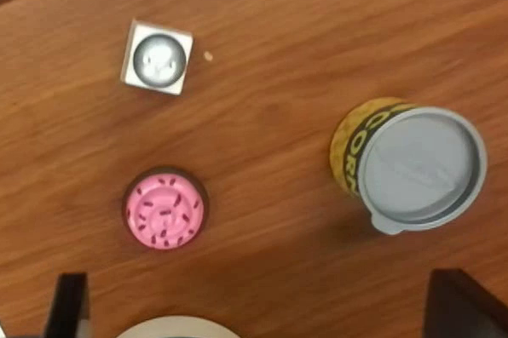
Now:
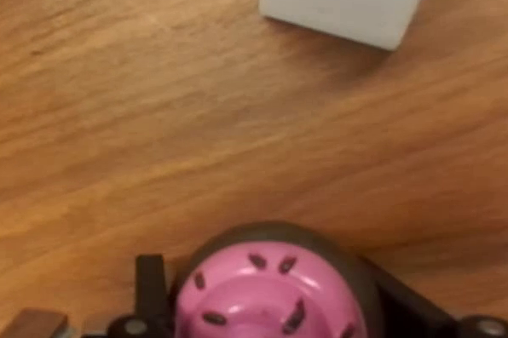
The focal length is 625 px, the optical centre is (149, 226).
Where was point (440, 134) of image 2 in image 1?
[200, 125]
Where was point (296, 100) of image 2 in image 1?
[140, 116]
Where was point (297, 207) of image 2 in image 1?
[146, 162]
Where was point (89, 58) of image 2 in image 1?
[41, 103]
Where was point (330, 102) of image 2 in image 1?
[154, 115]
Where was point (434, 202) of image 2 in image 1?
[202, 153]
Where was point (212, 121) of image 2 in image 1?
[104, 128]
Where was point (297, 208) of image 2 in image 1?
[147, 162]
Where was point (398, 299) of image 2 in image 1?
on the gripper
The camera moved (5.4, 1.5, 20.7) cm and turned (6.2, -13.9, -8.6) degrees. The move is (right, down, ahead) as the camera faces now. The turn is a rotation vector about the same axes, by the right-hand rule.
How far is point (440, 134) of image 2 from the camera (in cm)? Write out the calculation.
Same point in image 1: (200, 125)
Lens distortion: small
With the camera's turn undone = (200, 125) rotated by (-6.2, 13.9, 8.6) degrees = (367, 211)
Parallax in y = 211 − 134 = 77 px
Pixels from centre = 211 − 226 = -15 px
Depth = (focal length × move down − pixels from centre × move ahead) / parallax = (625 × 1.5 − (-15) × 20.7) / 77 = (937.5 − (-310.5)) / 77 = 1248 / 77 = 16.2 cm
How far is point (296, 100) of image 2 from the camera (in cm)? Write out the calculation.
Same point in image 1: (140, 116)
Lens distortion: small
With the camera's turn undone = (140, 116) rotated by (-6.2, 13.9, 8.6) degrees = (305, 194)
Parallax in y = 194 − 100 = 94 px
Pixels from centre = 194 − 226 = -32 px
Depth = (focal length × move down − pixels from centre × move ahead) / parallax = (625 × 1.5 − (-32) × 20.7) / 94 = (937.5 − (-662.4)) / 94 = 1599.9 / 94 = 17.0 cm
